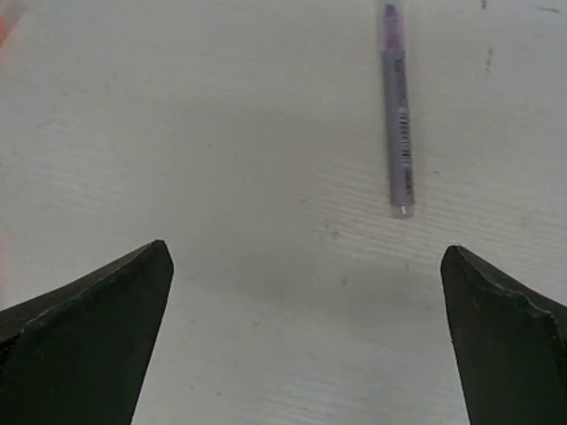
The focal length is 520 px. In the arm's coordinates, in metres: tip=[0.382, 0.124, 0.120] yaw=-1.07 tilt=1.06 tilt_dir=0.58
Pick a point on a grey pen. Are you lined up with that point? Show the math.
Grey pen: at (393, 47)
Going straight down, the gripper lands at: (343, 270)
Gap right in the picture ≈ 0.026 m
Gap up in the picture ≈ 0.110 m
Picture right, in the arm's axes = (cos(yaw), sin(yaw)) = (cos(-1.07), sin(-1.07)) = (0.480, -0.877)
Picture up, in the arm's axes = (-sin(yaw), cos(yaw)) = (0.877, 0.480)
Move = gap right × picture right + gap up × picture up = 0.026 × (0.480, -0.877) + 0.110 × (0.877, 0.480) = (0.109, 0.030) m
Goal = tip + move = (0.382, 0.124) + (0.109, 0.030) = (0.491, 0.154) m
Distance to move = √(0.109² + 0.030²) = 0.113 m
Lined up (within 0.02 m)? 0.113 ≥ 0.02, so no
